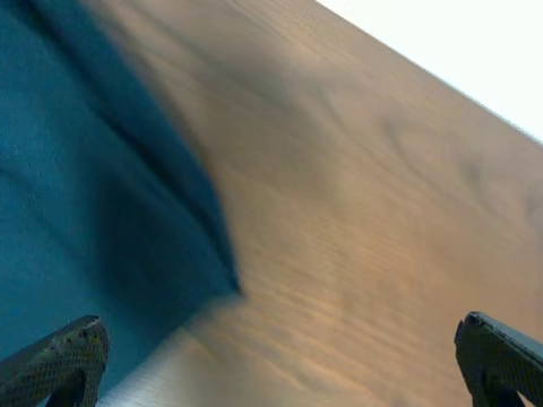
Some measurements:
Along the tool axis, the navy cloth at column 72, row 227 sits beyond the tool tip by 13.8 centimeters.
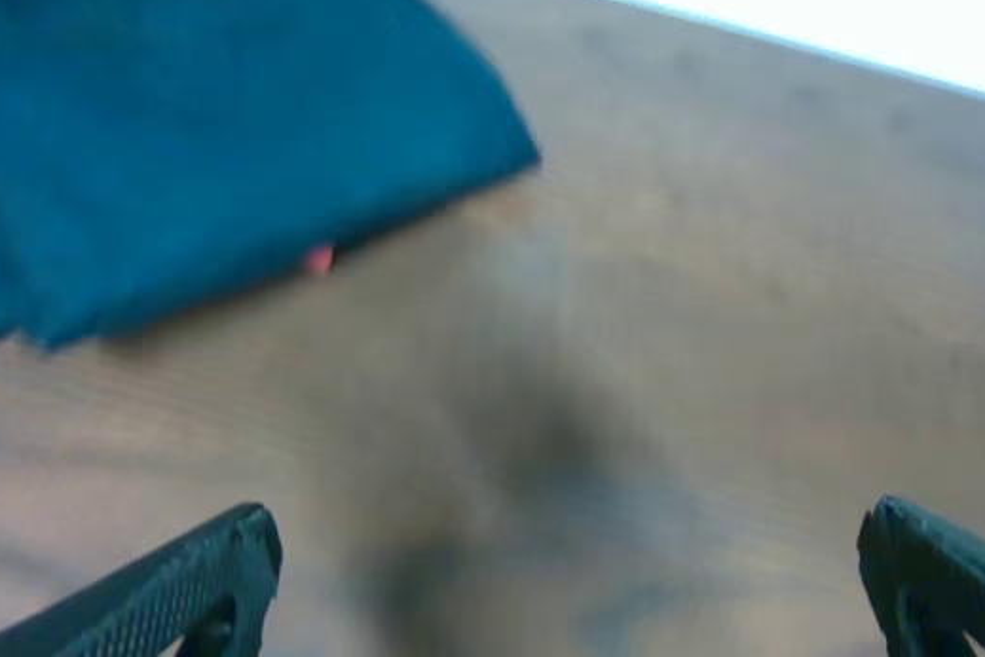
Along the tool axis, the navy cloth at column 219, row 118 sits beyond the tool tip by 23.0 centimeters.
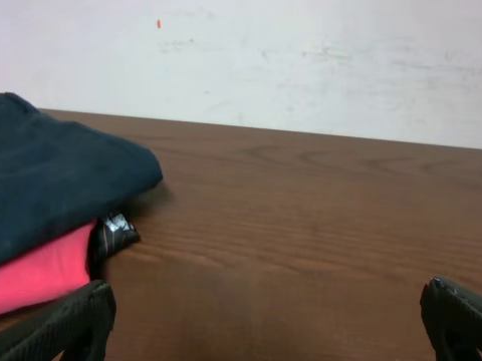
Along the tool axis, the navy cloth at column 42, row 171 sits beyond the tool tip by 18.8 centimeters.
